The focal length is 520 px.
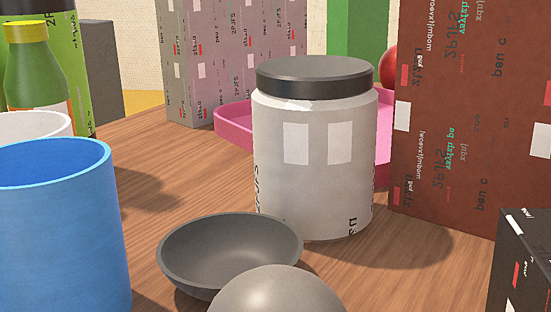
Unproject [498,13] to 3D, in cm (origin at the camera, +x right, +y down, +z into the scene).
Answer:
(13.6, -8.7, 31.8)

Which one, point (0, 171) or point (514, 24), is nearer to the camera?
point (0, 171)

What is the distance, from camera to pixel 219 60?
61.8cm

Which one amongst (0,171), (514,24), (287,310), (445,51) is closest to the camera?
(287,310)

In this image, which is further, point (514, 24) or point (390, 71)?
point (390, 71)

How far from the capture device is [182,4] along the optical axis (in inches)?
22.30

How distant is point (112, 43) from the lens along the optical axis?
7.185ft

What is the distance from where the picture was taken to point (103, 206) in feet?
0.869

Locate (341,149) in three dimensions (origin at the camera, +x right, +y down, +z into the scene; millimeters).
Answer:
(43, -4, 338)

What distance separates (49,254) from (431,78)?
0.260 metres

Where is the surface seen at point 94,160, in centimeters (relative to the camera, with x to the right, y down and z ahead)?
(-10.3, 0.3, 29.7)

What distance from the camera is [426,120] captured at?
368mm

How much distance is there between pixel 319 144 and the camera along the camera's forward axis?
1.095ft

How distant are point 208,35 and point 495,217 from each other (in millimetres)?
377

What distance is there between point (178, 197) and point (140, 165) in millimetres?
91

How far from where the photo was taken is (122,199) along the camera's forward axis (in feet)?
1.450

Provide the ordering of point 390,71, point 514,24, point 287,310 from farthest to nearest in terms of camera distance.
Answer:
point 390,71
point 514,24
point 287,310

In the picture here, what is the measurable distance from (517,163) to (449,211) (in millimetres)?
62

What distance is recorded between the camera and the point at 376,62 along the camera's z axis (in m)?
2.024

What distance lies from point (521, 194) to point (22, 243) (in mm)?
296

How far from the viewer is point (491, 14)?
321 millimetres

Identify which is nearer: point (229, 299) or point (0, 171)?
point (229, 299)

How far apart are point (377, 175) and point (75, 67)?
0.274 m
